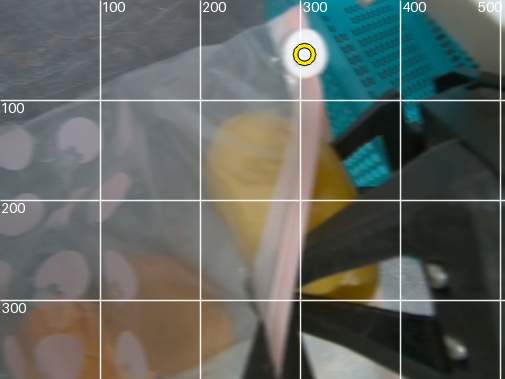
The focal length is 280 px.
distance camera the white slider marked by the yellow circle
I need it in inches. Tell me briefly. Maybe 3.8 inches.
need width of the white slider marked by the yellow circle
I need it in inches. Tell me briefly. My estimate is 0.6 inches.
